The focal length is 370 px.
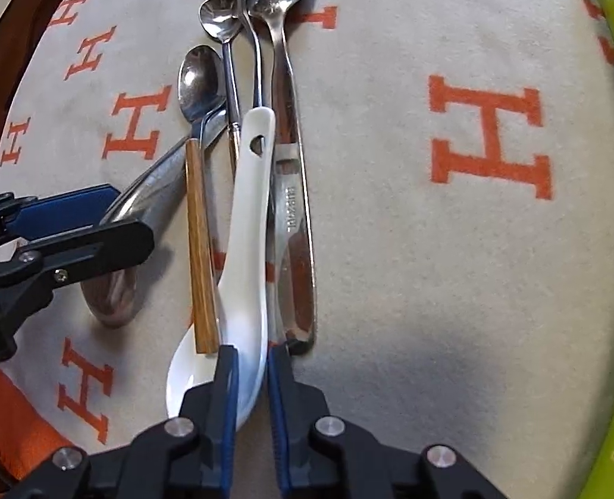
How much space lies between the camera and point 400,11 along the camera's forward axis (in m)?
0.137

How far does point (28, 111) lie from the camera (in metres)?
0.237

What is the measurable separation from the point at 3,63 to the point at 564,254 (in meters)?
0.509

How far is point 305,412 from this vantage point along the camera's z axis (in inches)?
3.46

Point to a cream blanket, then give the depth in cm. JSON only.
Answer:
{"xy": [399, 267], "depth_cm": 12.0}

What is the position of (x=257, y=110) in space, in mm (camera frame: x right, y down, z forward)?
(-16, -50, 124)

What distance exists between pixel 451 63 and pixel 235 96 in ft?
0.312

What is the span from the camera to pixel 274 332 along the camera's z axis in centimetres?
12.6

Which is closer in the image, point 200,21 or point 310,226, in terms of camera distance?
point 310,226

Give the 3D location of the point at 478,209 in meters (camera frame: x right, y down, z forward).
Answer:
(0.059, -0.014, 0.115)

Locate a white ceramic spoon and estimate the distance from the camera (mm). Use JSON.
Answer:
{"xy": [250, 232], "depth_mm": 126}

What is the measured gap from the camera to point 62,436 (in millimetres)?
157

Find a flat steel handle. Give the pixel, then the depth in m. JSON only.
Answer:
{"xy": [294, 232], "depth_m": 0.133}

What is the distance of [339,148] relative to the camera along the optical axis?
0.135 m

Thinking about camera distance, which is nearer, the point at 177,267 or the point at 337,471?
the point at 337,471

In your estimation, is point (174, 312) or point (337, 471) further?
point (174, 312)

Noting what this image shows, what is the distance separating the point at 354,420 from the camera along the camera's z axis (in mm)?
115

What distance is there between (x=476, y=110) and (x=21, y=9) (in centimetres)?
47.8

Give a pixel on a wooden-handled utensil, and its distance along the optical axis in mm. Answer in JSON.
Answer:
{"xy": [200, 243], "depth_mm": 132}

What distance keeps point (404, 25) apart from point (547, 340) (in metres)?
0.136

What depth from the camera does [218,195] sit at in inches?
5.85
